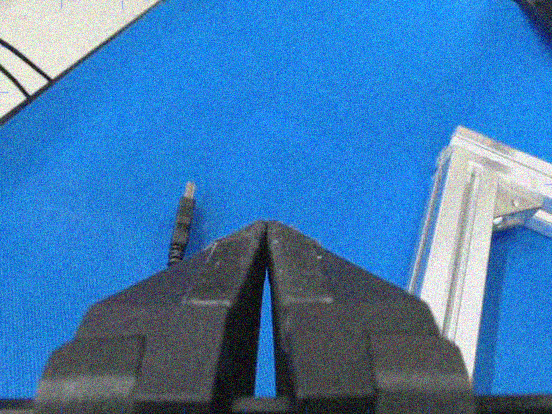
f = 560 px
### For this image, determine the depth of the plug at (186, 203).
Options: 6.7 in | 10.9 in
10.9 in

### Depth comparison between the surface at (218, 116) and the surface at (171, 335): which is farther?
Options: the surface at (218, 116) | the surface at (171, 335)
the surface at (218, 116)

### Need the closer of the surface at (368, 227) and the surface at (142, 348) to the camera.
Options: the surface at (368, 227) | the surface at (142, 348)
the surface at (142, 348)

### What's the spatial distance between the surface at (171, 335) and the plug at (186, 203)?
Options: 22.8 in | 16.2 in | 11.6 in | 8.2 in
8.2 in

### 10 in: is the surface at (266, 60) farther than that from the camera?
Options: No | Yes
Yes

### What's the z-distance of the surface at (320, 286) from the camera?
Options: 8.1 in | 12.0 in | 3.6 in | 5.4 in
3.6 in

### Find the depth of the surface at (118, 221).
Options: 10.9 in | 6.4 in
10.9 in

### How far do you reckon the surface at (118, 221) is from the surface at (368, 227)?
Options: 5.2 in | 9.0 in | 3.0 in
5.2 in

